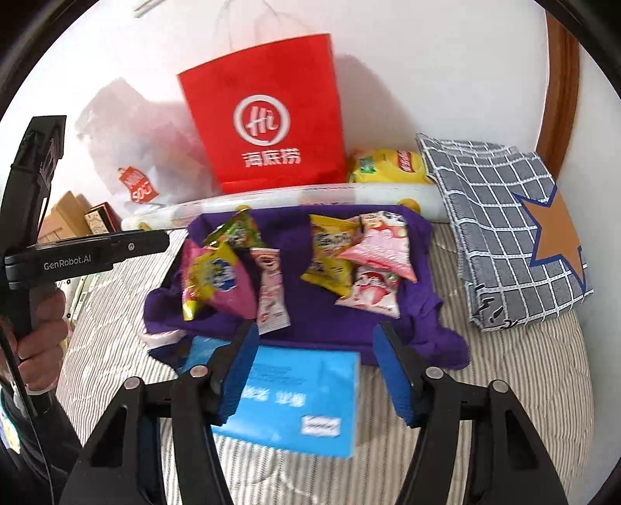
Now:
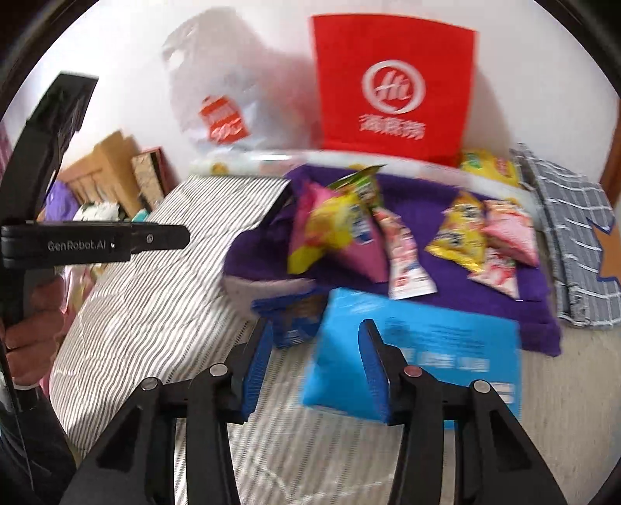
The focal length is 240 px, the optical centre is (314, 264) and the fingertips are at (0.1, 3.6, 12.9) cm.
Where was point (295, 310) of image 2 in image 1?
[178, 352]
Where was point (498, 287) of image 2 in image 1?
[373, 307]
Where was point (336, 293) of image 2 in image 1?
[193, 341]
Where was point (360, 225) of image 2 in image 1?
[224, 275]
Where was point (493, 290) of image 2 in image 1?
[364, 312]
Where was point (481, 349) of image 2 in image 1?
[299, 385]
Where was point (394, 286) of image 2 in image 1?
[260, 322]
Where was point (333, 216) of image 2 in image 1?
[199, 273]
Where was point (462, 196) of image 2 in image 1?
[315, 225]
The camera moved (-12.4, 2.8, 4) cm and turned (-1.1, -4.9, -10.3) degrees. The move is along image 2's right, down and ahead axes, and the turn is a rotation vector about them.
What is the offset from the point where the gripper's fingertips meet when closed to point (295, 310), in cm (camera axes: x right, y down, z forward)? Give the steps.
In image 1: (178, 352)
Lens distortion: too large to triangulate
Depth ≈ 17.6 cm
Right of the camera = (x - centre x) × depth / focal length = (295 - 314) × 17.6 / 240 = -1.4 cm
Down from the camera = (y - centre y) × depth / focal length = (310 - 264) × 17.6 / 240 = 3.4 cm
From the fingertips = (right, down, depth) - fingertips = (-1.4, 3.4, 17.6) - (0.1, 3.6, 12.9) = (-1.5, -0.2, 4.7) cm
Between the fingers? no
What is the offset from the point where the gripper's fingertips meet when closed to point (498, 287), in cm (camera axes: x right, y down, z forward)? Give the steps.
In image 1: (373, 307)
Lens distortion: too large to triangulate
Depth ≈ 19.8 cm
Right of the camera ≈ 19.5 cm
Down from the camera ≈ 2.5 cm
From the fingertips = (right, down, depth) - fingertips = (19.5, 2.5, 19.8) - (0.1, 3.6, 12.9) = (19.4, -1.1, 6.9) cm
Between the fingers? no
